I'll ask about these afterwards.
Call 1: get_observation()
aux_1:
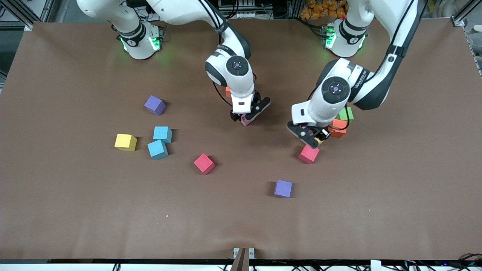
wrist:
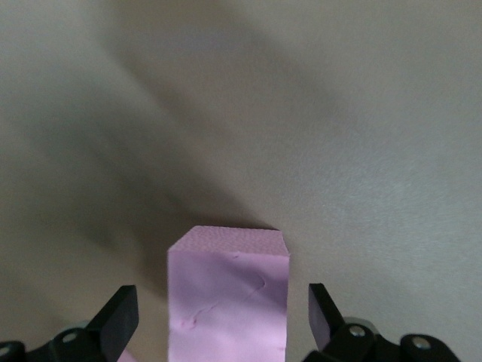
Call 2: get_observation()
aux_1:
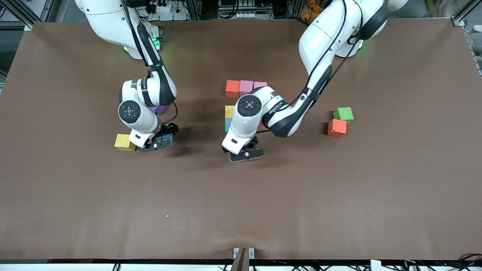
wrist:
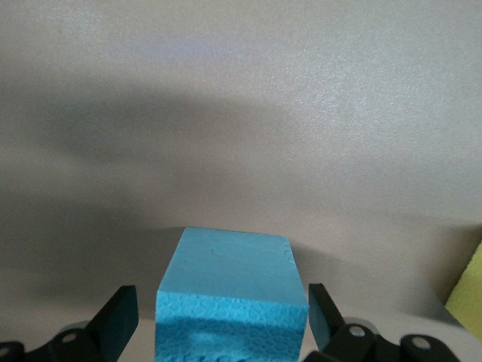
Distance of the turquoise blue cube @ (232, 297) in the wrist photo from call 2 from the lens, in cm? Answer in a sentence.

The camera's distance to the turquoise blue cube @ (232, 297) in the wrist photo from call 2 comes out to 10.9 cm.

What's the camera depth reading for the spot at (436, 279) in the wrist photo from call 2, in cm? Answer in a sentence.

Seen from the camera, the spot at (436, 279) in the wrist photo from call 2 lies at a depth of 17.3 cm.

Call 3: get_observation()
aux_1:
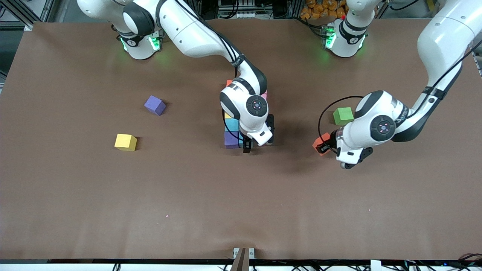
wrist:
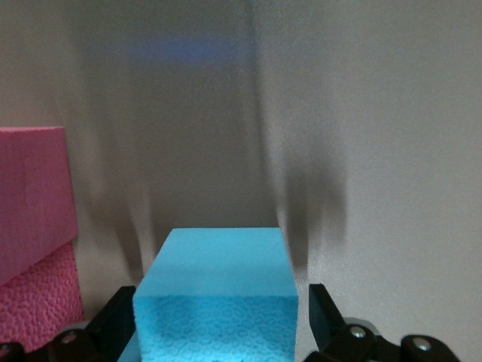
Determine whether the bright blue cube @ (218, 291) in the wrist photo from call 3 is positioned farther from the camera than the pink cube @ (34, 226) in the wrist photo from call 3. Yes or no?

No

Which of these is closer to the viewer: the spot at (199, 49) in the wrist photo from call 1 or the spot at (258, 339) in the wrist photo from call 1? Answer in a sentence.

Of the spot at (199, 49) in the wrist photo from call 1 and the spot at (258, 339) in the wrist photo from call 1, the lower depth value goes to the spot at (258, 339) in the wrist photo from call 1.

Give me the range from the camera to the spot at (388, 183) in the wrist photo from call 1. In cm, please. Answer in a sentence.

Measured from the camera, the spot at (388, 183) in the wrist photo from call 1 is 19.3 cm away.

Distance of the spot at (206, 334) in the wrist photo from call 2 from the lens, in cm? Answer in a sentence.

The spot at (206, 334) in the wrist photo from call 2 sits 11.2 cm from the camera.

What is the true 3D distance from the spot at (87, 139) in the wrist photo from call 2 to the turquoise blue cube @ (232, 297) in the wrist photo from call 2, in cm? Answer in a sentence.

The estimated distance from the turquoise blue cube @ (232, 297) in the wrist photo from call 2 to the spot at (87, 139) in the wrist photo from call 2 is 11.3 cm.

